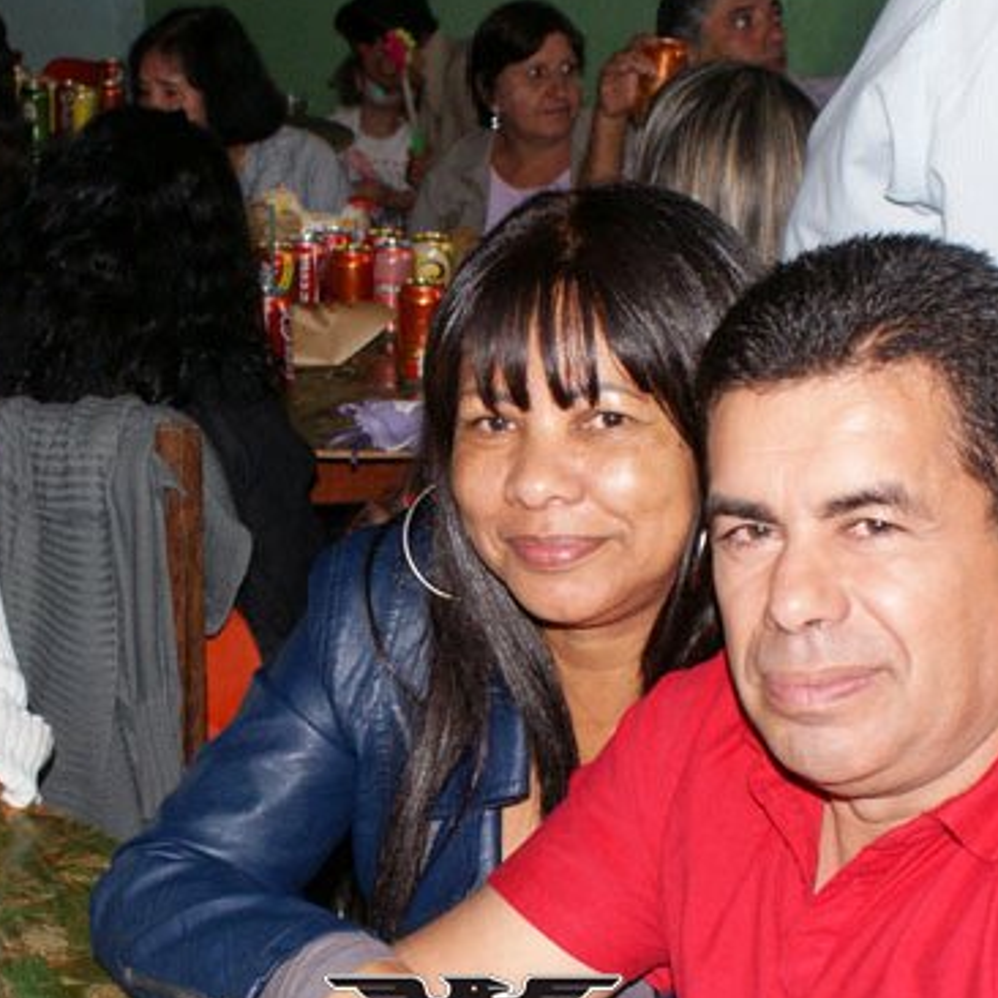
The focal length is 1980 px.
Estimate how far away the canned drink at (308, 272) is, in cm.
336.3
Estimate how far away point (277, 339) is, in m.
2.767
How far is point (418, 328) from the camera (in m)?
2.857
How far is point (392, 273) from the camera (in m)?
3.357
